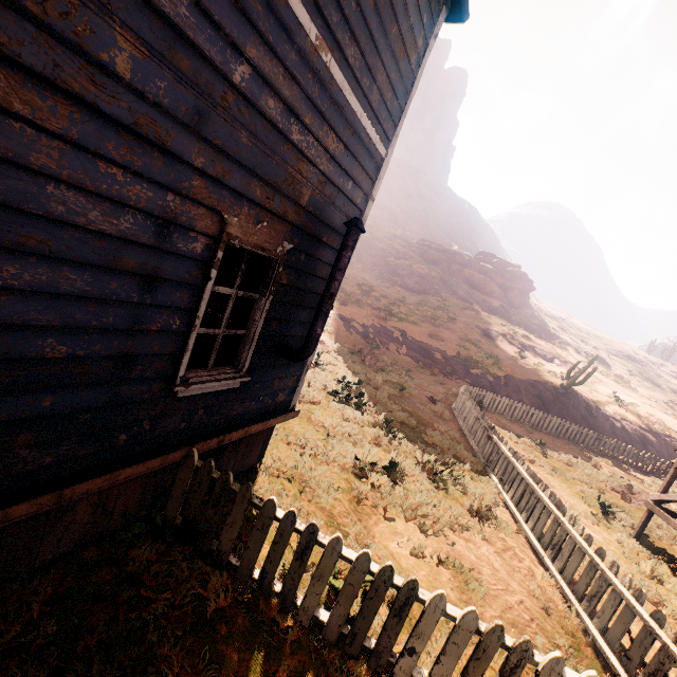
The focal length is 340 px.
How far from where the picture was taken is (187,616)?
3049mm

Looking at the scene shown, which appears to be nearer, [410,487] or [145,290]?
[145,290]

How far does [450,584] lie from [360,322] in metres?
18.6

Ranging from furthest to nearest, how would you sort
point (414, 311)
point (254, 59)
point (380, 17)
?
point (414, 311), point (380, 17), point (254, 59)

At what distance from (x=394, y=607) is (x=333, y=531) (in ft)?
5.96

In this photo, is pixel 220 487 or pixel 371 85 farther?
pixel 371 85

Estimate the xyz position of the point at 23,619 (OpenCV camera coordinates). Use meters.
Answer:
(-2.37, 2.11, 2.54)

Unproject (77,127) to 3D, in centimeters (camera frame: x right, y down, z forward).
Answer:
(-140, -113, 182)

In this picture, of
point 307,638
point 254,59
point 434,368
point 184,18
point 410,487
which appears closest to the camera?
point 184,18

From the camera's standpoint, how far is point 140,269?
95.1 inches

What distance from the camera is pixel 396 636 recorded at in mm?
3088

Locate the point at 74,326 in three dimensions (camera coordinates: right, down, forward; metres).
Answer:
(-1.71, -0.08, 2.20)

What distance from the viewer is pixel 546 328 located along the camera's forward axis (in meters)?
40.8

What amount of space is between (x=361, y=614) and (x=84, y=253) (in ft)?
12.2

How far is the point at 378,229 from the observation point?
5006cm

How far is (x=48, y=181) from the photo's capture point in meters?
1.81

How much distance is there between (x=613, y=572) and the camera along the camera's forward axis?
4672 mm

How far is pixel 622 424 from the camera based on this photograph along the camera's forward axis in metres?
20.3

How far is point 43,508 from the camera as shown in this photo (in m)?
2.42

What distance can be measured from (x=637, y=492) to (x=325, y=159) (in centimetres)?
1391

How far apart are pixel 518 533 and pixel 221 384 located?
6.38 m

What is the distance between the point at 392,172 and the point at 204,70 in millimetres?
71586

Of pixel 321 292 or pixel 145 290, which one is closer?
pixel 145 290
